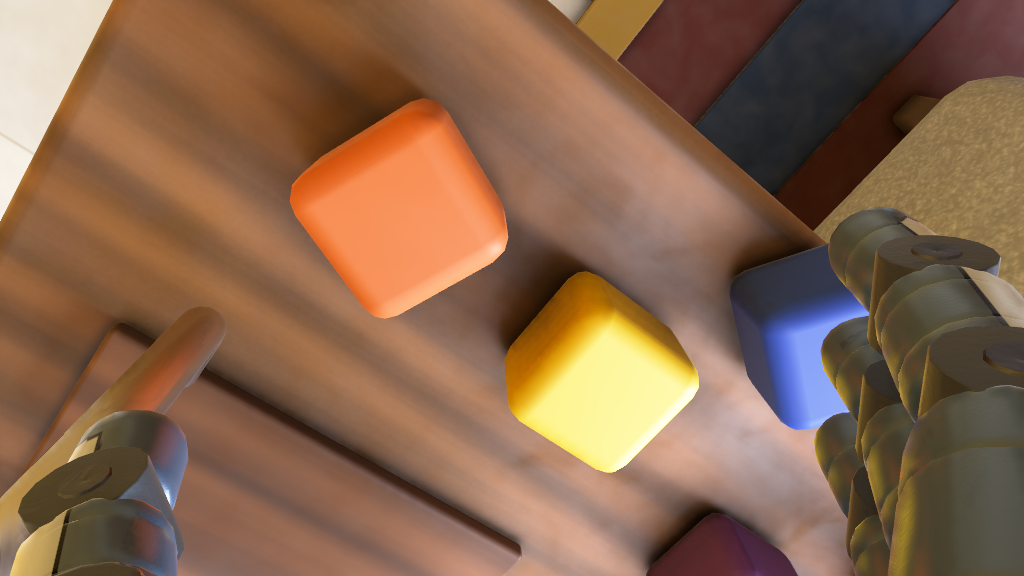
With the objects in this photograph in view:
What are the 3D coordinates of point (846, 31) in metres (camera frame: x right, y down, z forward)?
(0.496, -0.380, 0.954)

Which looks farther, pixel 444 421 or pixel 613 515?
pixel 613 515

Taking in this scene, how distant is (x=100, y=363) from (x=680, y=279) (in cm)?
25.1

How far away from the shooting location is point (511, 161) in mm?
258

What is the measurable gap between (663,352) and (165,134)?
0.208 m

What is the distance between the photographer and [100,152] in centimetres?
24.9

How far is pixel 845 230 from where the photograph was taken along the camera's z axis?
11.9 cm

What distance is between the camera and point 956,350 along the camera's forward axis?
7.3 cm

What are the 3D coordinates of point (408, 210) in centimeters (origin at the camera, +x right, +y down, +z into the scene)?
(-3.4, -2.6, 21.3)

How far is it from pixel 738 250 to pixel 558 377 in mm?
101

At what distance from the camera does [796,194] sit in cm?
104.5

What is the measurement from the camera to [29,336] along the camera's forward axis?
277mm

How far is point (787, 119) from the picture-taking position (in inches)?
39.39

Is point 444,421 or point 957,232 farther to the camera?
point 957,232

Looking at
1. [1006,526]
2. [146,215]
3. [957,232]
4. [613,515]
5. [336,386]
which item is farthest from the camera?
[957,232]

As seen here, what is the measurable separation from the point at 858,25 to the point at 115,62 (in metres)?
1.018

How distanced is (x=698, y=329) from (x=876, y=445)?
19.3 cm

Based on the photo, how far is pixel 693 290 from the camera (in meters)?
0.284

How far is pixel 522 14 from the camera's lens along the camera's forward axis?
23.7 centimetres

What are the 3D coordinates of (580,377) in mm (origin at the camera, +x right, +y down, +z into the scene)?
(26, 34, 241)

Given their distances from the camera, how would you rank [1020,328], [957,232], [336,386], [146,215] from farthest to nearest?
[957,232] → [336,386] → [146,215] → [1020,328]

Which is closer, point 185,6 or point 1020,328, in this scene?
point 1020,328

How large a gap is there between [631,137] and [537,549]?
8.51 inches
